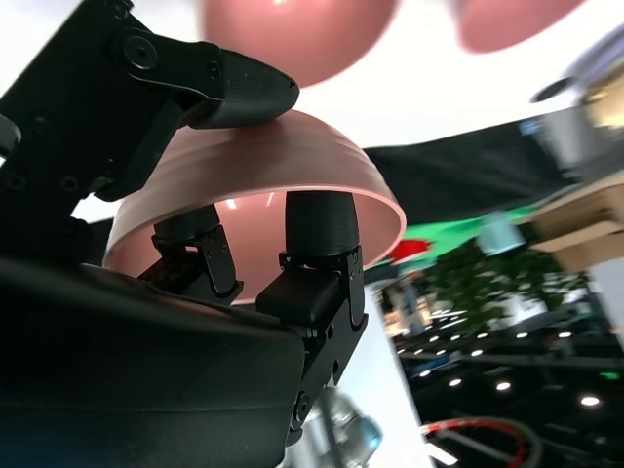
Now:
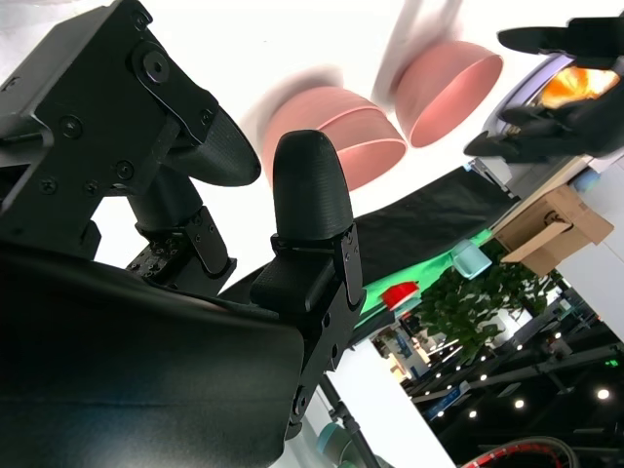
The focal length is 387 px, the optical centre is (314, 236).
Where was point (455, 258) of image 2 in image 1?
[483, 228]
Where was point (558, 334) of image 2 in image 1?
[564, 334]
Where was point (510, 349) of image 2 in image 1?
[511, 334]
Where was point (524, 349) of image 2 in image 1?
[525, 338]
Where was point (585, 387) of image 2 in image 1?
[574, 389]
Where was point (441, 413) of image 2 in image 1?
[424, 374]
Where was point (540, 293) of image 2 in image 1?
[561, 291]
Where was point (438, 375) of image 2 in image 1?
[432, 339]
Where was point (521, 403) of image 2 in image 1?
[504, 385]
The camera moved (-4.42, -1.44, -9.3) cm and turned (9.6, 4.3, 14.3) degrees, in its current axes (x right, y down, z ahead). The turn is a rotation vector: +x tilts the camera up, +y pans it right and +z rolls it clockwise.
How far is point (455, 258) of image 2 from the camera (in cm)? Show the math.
Same point in image 1: (483, 228)
Lens distortion: small
Corrected for the turn = (483, 228) rotated by (-9.6, -4.3, -14.3) degrees = (451, 255)
Disparity in x = 451 - 455 = -4 px, too small to triangulate
Depth by eye: about 103.5 cm
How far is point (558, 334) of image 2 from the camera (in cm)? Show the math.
Same point in image 1: (564, 334)
Lens distortion: small
Corrected for the turn = (564, 334) rotated by (-9.6, -4.3, -14.3) degrees = (558, 337)
Disparity in y = 337 - 334 = 3 px, too small to triangulate
Depth by eye: about 451.4 cm
